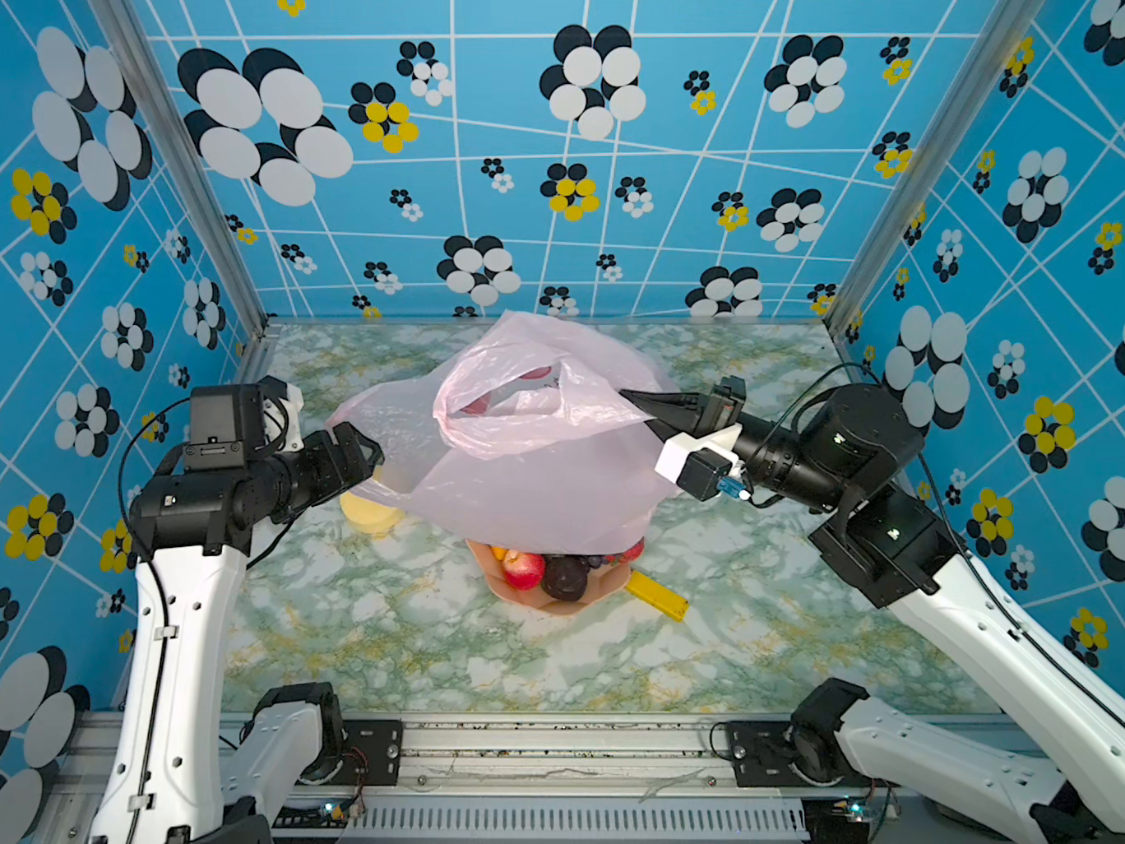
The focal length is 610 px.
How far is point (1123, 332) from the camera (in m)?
0.69
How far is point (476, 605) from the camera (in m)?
0.88
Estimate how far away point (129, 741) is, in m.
0.39
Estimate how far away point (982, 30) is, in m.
0.84
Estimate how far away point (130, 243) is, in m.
0.88
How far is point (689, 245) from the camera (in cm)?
114.3
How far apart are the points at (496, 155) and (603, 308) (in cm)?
40.1
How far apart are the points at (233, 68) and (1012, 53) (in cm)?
109.2
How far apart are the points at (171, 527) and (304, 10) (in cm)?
72.2
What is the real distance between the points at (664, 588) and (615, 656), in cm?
12.1
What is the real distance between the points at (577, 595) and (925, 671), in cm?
47.7
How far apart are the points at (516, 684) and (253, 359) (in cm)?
79.5
